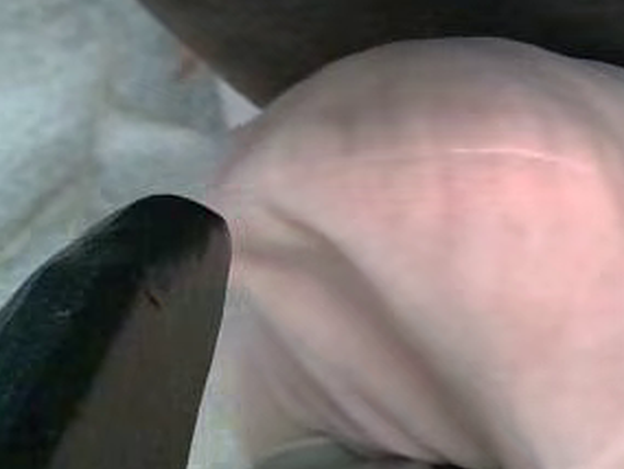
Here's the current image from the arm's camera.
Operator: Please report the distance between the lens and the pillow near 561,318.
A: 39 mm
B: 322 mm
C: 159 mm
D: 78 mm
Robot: C
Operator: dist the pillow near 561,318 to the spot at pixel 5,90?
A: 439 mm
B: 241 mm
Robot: A
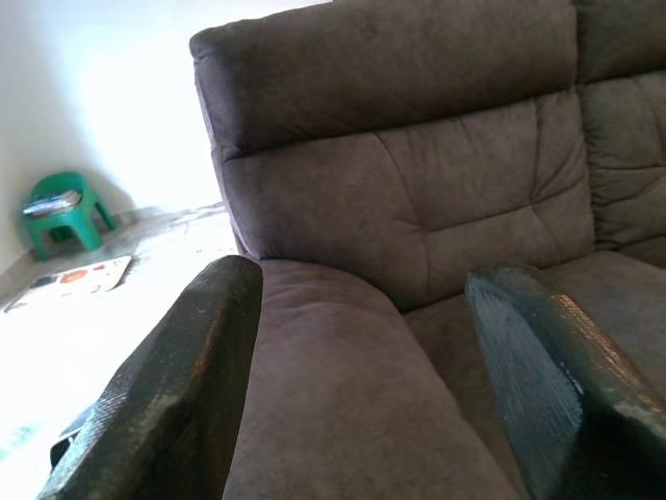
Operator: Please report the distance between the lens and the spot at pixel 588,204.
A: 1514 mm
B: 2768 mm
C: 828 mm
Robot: C
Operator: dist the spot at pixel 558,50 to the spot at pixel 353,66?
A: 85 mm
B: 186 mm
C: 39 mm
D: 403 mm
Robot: D
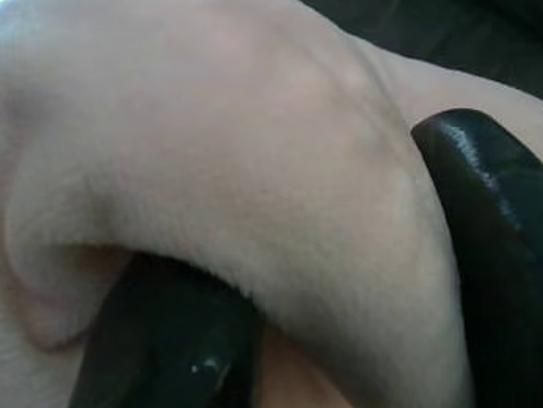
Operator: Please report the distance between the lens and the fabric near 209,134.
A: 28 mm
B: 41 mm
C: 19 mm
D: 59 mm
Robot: D
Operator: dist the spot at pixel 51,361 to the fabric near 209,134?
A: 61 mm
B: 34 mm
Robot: B
